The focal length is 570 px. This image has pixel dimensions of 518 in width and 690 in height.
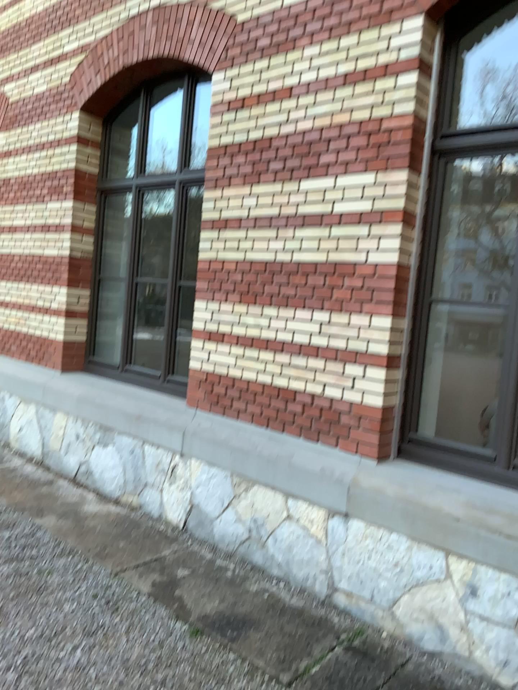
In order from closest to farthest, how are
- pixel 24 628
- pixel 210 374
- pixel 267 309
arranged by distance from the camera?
pixel 24 628 < pixel 267 309 < pixel 210 374

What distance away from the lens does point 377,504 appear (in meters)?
2.98

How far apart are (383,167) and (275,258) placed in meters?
0.86

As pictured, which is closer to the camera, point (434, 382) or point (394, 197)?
point (394, 197)

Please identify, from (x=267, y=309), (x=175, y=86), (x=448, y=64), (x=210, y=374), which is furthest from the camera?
(x=175, y=86)

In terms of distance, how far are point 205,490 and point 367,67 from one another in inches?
109

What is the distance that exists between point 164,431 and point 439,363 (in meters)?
2.01

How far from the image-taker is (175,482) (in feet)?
12.9

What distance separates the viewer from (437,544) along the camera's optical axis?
2795mm

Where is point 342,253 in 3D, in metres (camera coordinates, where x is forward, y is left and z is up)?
(3.24, -0.48, 0.48)

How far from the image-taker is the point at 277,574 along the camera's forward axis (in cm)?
333

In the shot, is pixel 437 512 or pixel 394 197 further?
pixel 394 197

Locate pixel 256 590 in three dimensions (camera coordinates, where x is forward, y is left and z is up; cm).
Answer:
(310, 1, -137)

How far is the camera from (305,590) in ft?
10.3

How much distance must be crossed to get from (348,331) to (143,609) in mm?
1832

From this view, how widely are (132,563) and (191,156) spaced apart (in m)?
3.04

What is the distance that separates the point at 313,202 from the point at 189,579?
7.56ft

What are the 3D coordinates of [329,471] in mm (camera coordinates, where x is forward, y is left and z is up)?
(3213, -400, -756)

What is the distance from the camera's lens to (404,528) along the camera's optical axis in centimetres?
289

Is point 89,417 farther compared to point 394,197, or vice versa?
point 89,417

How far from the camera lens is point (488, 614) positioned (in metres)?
2.57

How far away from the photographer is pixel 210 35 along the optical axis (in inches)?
157

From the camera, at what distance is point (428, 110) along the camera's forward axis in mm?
2998
